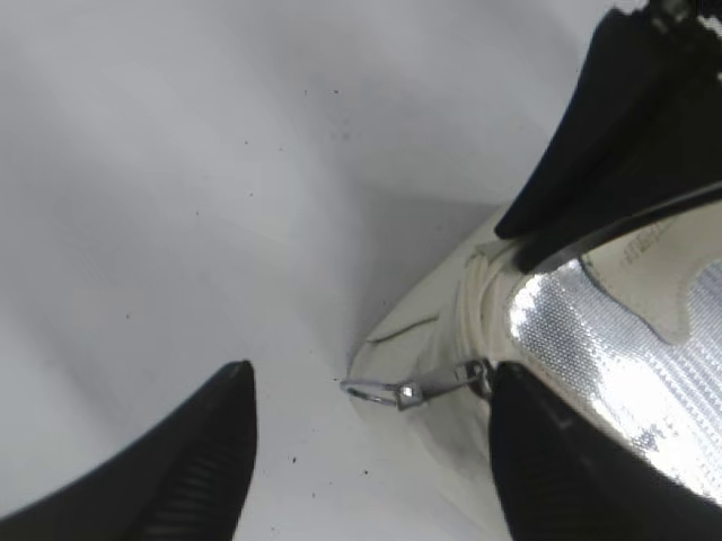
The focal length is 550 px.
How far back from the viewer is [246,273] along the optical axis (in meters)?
0.30

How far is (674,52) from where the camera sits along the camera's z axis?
0.14m

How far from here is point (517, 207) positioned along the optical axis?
0.17 meters

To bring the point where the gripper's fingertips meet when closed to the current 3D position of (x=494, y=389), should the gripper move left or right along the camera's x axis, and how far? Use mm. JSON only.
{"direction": "right", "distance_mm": 25}

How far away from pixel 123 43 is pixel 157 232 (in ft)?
0.40

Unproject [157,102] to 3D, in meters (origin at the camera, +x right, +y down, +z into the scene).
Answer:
(-0.117, -0.086, 0.322)

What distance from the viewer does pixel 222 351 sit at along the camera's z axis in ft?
0.94

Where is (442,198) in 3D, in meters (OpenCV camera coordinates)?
(0.051, -0.033, 0.349)

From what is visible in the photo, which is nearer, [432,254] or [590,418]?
[590,418]

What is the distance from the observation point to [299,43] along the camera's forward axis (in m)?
0.36

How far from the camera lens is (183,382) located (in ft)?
0.91

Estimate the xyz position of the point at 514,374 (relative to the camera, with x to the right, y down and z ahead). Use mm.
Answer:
(30, 24, 109)

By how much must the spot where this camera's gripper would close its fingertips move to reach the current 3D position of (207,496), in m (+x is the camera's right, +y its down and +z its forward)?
(-0.027, 0.003, -0.032)

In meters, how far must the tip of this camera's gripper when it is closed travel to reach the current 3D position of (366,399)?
0.17

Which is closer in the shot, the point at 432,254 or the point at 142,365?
the point at 142,365

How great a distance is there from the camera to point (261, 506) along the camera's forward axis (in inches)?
10.48

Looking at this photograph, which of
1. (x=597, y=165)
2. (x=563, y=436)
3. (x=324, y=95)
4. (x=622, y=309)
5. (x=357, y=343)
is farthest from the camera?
(x=324, y=95)

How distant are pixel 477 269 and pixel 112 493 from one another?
5.13 inches

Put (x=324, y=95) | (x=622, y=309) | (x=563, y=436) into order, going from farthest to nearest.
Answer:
(x=324, y=95) > (x=622, y=309) > (x=563, y=436)

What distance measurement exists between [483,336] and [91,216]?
0.22m

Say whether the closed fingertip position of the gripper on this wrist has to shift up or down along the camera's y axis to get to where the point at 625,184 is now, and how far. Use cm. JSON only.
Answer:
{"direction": "up", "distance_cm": 5.4}

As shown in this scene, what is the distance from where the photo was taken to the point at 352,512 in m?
0.28

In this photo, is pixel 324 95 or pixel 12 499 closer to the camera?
pixel 12 499

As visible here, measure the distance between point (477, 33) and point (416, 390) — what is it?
29.9 centimetres

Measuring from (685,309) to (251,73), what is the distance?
0.879ft

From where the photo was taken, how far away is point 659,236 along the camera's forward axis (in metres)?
0.20
